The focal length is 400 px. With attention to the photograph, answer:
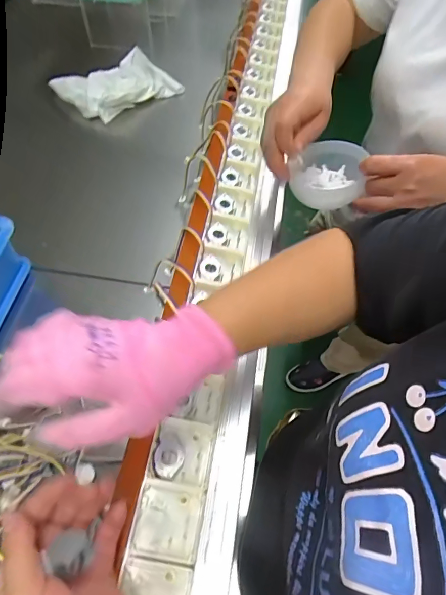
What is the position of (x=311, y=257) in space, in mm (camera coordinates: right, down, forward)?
(73, -33, 331)

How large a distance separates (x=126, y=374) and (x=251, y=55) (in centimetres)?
65.7

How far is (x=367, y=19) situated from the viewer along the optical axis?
560 millimetres

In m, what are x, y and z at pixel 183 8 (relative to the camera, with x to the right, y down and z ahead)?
(-0.123, -0.906, 1.249)

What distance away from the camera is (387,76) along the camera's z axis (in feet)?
1.681

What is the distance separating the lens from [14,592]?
200 millimetres

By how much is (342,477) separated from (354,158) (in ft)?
1.281

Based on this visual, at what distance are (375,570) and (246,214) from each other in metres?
0.388

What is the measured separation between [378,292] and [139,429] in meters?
0.198

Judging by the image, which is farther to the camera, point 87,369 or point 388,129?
point 388,129

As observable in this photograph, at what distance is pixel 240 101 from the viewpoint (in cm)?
60.6

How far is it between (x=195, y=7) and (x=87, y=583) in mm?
1463

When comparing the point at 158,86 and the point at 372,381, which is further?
the point at 158,86

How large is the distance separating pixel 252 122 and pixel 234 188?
144mm

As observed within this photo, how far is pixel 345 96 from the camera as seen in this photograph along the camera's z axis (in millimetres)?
668

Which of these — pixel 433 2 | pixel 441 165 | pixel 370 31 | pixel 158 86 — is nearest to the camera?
pixel 441 165

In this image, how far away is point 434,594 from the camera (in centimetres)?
17.3

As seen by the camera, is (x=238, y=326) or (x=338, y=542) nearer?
(x=338, y=542)

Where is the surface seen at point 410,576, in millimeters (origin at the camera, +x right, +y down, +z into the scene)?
(86, 127, 182)

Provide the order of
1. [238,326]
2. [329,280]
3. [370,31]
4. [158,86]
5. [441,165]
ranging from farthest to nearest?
[158,86], [370,31], [441,165], [329,280], [238,326]

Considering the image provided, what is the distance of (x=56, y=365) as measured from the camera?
0.225 meters

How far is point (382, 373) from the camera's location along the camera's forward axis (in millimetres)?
249

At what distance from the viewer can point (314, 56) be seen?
0.509 m
